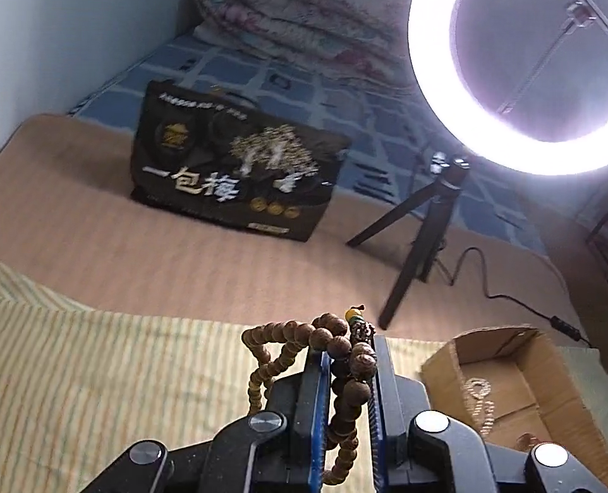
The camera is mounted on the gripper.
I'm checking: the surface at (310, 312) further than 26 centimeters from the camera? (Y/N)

Y

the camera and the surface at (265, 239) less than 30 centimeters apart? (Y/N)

N

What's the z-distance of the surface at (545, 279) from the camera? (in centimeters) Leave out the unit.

64.7

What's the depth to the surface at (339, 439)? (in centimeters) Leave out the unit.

10.3

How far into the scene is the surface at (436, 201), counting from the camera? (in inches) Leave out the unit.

15.6

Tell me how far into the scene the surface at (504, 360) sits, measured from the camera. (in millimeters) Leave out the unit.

440

